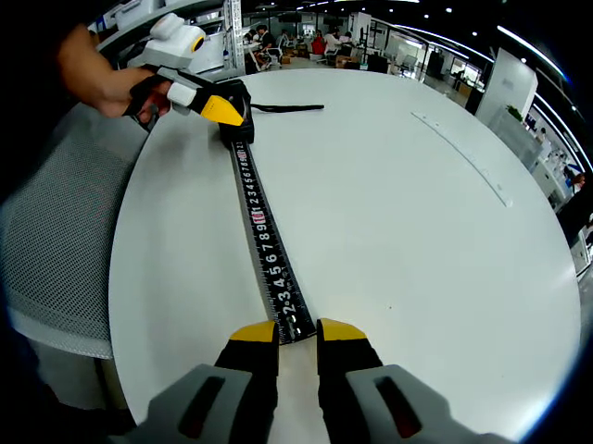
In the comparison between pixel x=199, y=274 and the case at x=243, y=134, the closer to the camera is pixel x=199, y=274.
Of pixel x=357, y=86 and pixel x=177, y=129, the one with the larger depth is pixel x=357, y=86.
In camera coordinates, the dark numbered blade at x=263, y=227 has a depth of 15.5 cm.
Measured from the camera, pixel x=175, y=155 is 23.7 cm away.
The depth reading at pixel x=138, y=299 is 12.6 cm.
